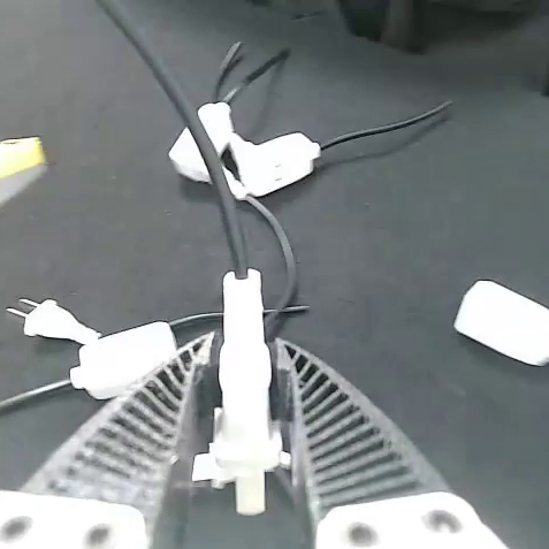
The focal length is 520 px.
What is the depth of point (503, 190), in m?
0.352
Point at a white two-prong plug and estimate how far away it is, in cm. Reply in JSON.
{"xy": [238, 380], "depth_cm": 11.8}
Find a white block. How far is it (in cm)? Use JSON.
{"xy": [122, 357], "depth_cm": 27.8}
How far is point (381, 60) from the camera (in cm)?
43.4
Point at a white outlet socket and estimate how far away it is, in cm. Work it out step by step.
Pixel: (512, 323)
Opposite edges: (503, 353), (530, 299)
Span in the image = √((530 - 503)² + (353 - 299)²) = 60 px
Actual span ≈ 3.3 cm
Depth = focal length × actual span / span in the image = 520 × 3.3 / 60 = 28.6 cm
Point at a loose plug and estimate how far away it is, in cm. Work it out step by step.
Pixel: (42, 319)
Opposite edges: (51, 337), (57, 302)
Span in the image = √((57 - 51)² + (337 - 302)²) = 36 px
Actual span ≈ 2.1 cm
Depth = focal length × actual span / span in the image = 520 × 2.1 / 36 = 30.3 cm
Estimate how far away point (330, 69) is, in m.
0.430
